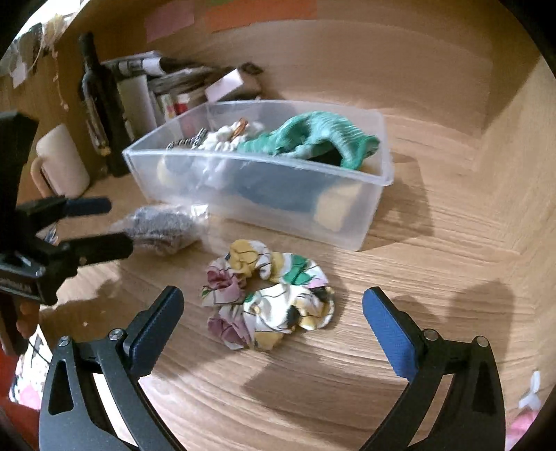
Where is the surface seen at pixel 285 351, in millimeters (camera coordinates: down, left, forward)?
(77, -8, 120)

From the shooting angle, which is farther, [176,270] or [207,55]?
[207,55]

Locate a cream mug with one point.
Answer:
(61, 163)

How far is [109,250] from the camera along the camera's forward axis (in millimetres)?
105

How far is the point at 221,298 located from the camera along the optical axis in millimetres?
126

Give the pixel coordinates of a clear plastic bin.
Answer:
(381, 153)

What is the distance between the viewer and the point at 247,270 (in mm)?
145

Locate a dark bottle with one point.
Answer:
(101, 104)

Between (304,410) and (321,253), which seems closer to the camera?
(304,410)

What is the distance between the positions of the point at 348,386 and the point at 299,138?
0.168 m

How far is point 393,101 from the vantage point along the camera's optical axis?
27.4cm

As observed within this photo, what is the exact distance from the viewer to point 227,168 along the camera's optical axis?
0.153 metres

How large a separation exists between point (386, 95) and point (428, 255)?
28.2 cm

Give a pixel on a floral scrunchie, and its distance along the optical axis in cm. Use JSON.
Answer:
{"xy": [268, 295], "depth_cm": 12.6}

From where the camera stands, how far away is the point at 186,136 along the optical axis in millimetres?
261

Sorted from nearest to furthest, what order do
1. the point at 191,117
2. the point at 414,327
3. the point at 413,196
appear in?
the point at 414,327, the point at 413,196, the point at 191,117

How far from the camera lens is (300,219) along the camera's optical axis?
16.6 cm

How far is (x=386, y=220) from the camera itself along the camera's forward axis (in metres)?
0.188

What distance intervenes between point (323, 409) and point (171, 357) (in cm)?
10.5

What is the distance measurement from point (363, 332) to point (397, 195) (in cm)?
16.2

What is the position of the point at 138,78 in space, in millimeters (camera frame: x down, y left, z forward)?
(-263, 234, 247)

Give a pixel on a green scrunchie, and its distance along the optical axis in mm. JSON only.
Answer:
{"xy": [316, 137], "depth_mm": 133}
